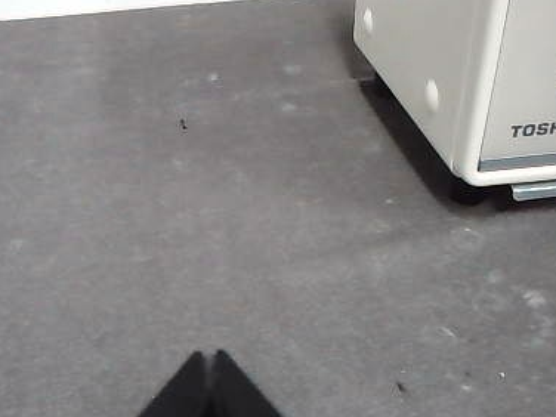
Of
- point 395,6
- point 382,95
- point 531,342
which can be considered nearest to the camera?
point 531,342

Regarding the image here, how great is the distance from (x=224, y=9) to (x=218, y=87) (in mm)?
198

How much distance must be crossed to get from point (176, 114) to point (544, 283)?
0.894 feet

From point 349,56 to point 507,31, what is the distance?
0.270 metres

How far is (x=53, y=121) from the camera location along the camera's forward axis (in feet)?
1.563

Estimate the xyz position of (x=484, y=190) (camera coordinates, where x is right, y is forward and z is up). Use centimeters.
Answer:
(11.3, 38.4, 1.0)

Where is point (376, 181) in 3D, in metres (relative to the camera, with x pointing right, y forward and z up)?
(0.057, 0.403, 0.016)

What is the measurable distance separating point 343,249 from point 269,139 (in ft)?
0.418

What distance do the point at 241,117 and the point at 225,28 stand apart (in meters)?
0.193

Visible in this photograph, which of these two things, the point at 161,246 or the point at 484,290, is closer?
the point at 484,290

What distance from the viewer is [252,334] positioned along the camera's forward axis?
297 mm

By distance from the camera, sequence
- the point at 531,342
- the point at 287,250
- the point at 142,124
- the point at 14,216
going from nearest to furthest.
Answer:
the point at 531,342, the point at 287,250, the point at 14,216, the point at 142,124

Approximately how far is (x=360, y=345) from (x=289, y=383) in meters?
0.038

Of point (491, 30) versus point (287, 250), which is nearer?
point (491, 30)

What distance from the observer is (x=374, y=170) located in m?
0.413

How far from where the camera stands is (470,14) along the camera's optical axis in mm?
313

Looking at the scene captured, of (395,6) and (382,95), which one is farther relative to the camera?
(382,95)

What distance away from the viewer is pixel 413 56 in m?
0.389

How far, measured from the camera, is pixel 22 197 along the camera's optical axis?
393 millimetres

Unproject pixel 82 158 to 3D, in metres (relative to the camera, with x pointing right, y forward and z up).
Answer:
(-0.128, 0.431, 0.033)

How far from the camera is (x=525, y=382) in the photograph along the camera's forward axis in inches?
10.87

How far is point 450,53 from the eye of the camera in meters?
0.340

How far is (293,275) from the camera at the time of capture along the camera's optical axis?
1.084 ft
